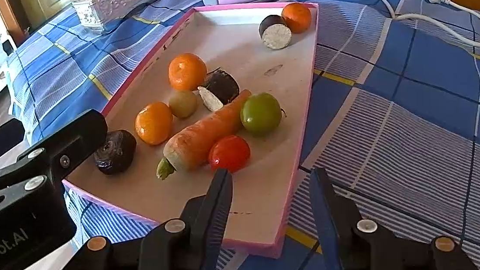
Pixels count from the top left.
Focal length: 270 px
### Using only one horizontal arrow key, which one, left or right, walks a crosshair from the carrot onto the green fruit at pixel x=259, y=115?
Right.

### Suppose the image is rotated 180 degrees. Which of the green fruit at pixel x=259, y=115 or the dark round fruit at pixel x=113, y=158 would end up nearer the bottom edge?
The green fruit.

### Loading items starting from the right side of the image, is the red tomato at pixel x=228, y=154 loaded after or before the dark round fruit at pixel x=113, y=158?
Before.

### Pulling the dark round fruit at pixel x=113, y=158 to centre it in the picture: is the trailing edge its left or right side?
Left.

### Placing cropped thumbnails of the green fruit at pixel x=259, y=115 and the carrot side by side in their original left-to-right order, which would be at the right end, the green fruit at pixel x=259, y=115 or the carrot?
The green fruit.

